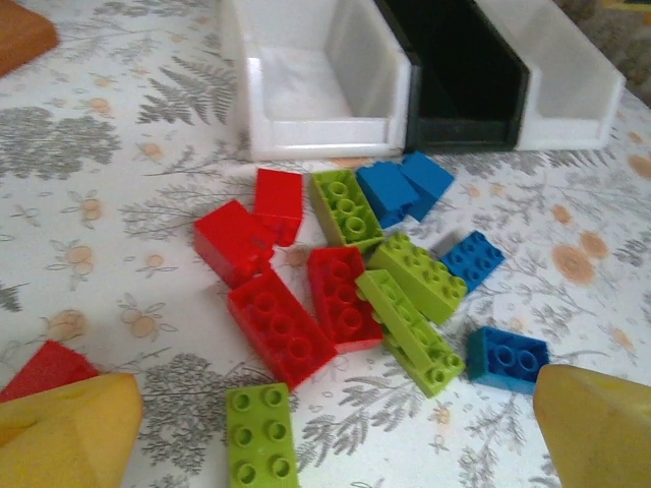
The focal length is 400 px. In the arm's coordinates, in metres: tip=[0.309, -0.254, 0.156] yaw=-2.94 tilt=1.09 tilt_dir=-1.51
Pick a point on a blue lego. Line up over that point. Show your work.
Blue lego: pixel (505, 360)
Spot straight below the gripper: (271, 457)
Error right in the picture ≈ 0.146 m
Error up in the picture ≈ 0.059 m
Picture right, in the arm's axes = (cos(yaw), sin(yaw)) = (cos(-2.94), sin(-2.94)) = (-0.980, -0.200)
Picture up, in the arm's axes = (-sin(yaw), cos(yaw)) = (0.200, -0.980)
Move = error right × picture right + error up × picture up = 0.146 × (-0.980, -0.200) + 0.059 × (0.200, -0.980) = (-0.131, -0.087) m
New position = tip + move = (0.309, -0.254) + (-0.131, -0.087) = (0.178, -0.341) m
Distance to move = √((-0.131)² + (-0.087)²) = 0.157 m
Already lined up (within 0.02 m)? 0.157 ≥ 0.02, so no
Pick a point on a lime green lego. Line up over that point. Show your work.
Lime green lego: pixel (258, 424)
Spot straight below the gripper: (271, 457)
Error right in the picture ≈ -0.007 m
Error up in the picture ≈ 0.014 m
Picture right, in the arm's axes = (cos(yaw), sin(yaw)) = (cos(-2.94), sin(-2.94)) = (-0.980, -0.200)
Picture up, in the arm's axes = (-sin(yaw), cos(yaw)) = (0.200, -0.980)
Move = error right × picture right + error up × picture up = -0.007 × (-0.980, -0.200) + 0.014 × (0.200, -0.980) = (0.010, -0.012) m
New position = tip + move = (0.309, -0.254) + (0.010, -0.012) = (0.319, -0.266) m
Distance to move = √(0.010² + (-0.012)²) = 0.016 m
Already lined up (within 0.02 m)? 0.016 < 0.02, so yes
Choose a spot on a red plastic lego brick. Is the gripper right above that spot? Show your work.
Red plastic lego brick: pixel (279, 327)
Spot straight below the gripper: (271, 457)
Error right in the picture ≈ -0.001 m
Error up in the picture ≈ 0.066 m
Picture right, in the arm's axes = (cos(yaw), sin(yaw)) = (cos(-2.94), sin(-2.94)) = (-0.980, -0.200)
Picture up, in the arm's axes = (-sin(yaw), cos(yaw)) = (0.200, -0.980)
Move = error right × picture right + error up × picture up = -0.001 × (-0.980, -0.200) + 0.066 × (0.200, -0.980) = (0.014, -0.064) m
New position = tip + move = (0.309, -0.254) + (0.014, -0.064) = (0.323, -0.318) m
Distance to move = √(0.014² + (-0.064)²) = 0.066 m
Lined up (within 0.02 m)? 0.066 ≥ 0.02, so no
